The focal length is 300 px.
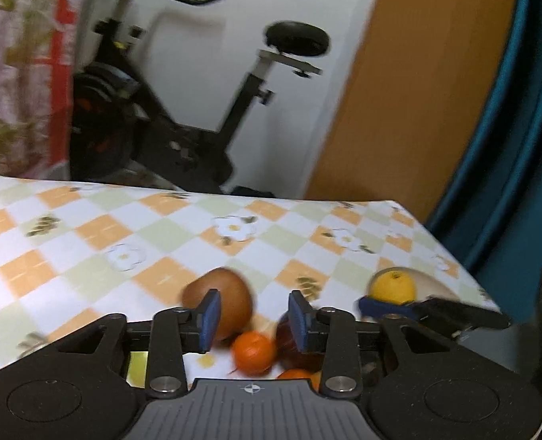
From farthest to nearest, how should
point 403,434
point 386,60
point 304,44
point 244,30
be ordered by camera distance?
point 244,30
point 304,44
point 386,60
point 403,434

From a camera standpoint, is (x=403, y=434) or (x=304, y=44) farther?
(x=304, y=44)

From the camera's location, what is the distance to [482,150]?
1.736ft

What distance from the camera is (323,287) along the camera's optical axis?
33.6 cm

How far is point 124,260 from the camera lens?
0.281m

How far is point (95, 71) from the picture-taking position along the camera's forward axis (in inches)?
31.41

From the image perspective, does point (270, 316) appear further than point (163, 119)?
No

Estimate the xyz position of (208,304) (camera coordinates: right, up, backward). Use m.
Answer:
(-0.025, -0.035, -0.118)

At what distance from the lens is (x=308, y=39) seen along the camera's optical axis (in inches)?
26.50

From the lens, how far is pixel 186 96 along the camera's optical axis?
109.0 cm

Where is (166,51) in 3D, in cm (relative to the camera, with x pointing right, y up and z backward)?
(-40.5, 67.1, -99.7)

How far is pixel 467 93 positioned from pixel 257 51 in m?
0.790

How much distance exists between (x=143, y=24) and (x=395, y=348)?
1314mm

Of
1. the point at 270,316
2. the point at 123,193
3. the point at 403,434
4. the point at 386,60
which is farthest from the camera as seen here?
the point at 386,60

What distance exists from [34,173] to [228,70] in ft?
2.593

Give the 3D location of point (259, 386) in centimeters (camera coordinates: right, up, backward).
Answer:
(-0.2, -3.7, -6.0)

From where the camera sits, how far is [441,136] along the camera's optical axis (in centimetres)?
53.9

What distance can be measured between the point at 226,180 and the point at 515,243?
89.8cm

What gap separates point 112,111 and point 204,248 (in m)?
0.819

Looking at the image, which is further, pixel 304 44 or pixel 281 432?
pixel 304 44

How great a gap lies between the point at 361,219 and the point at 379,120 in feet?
0.679

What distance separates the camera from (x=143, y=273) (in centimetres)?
27.6

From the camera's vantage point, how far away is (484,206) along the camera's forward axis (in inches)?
21.87
